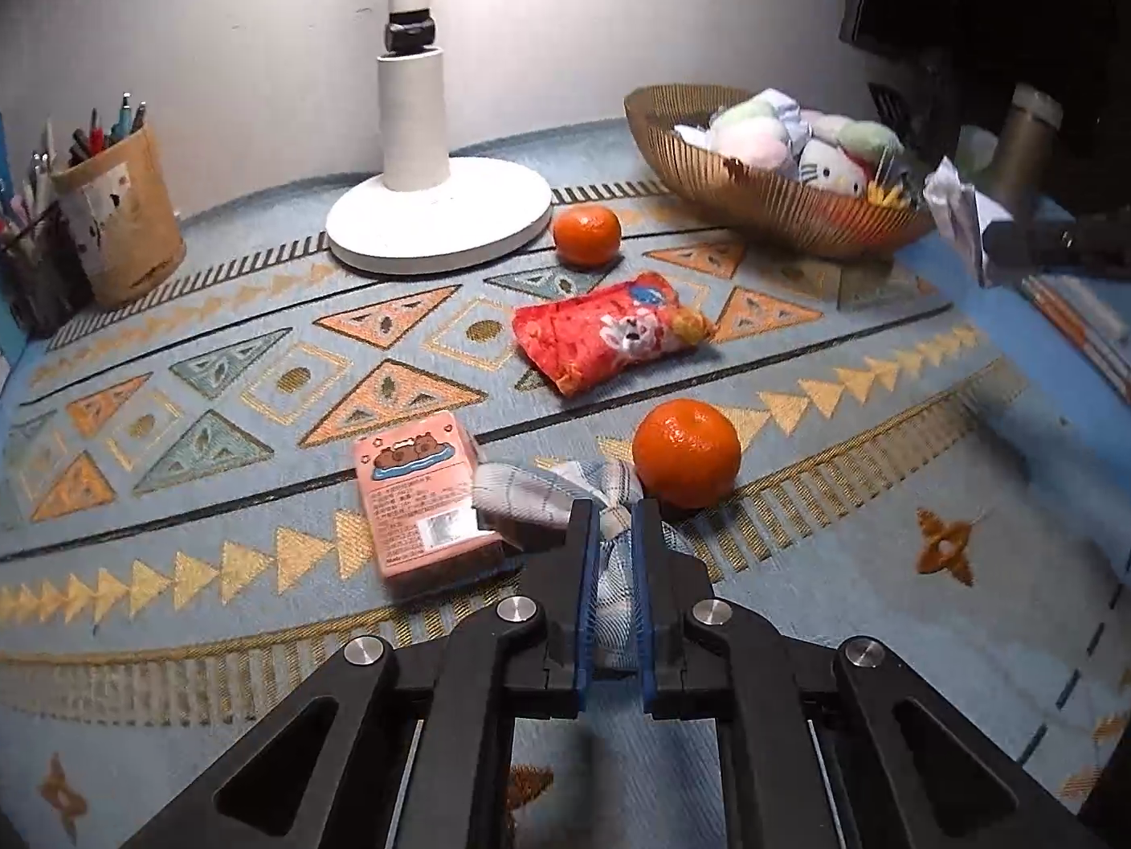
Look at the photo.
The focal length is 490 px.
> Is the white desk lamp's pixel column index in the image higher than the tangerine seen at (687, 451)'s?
No.
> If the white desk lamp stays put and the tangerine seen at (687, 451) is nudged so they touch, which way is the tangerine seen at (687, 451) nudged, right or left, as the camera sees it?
Left.
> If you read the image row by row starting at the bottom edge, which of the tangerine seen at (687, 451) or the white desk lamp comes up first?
The tangerine.
